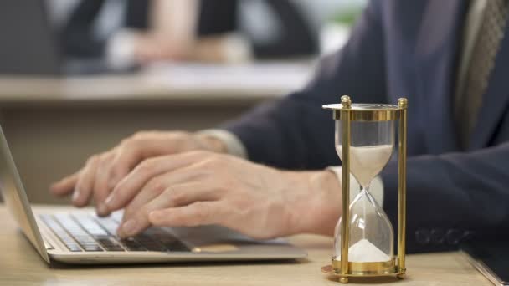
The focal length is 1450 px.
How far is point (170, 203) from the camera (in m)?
1.21
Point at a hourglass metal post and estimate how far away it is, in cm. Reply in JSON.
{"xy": [345, 185], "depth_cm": 109.0}
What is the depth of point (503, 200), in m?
1.24
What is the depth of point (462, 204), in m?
1.24
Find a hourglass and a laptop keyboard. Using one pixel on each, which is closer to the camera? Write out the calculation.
Hourglass: pixel (364, 209), depth ≈ 111.2 cm
Laptop keyboard: pixel (106, 235), depth ≈ 126.0 cm
Comparison: 111.2 < 126.0
Closer to the camera: hourglass
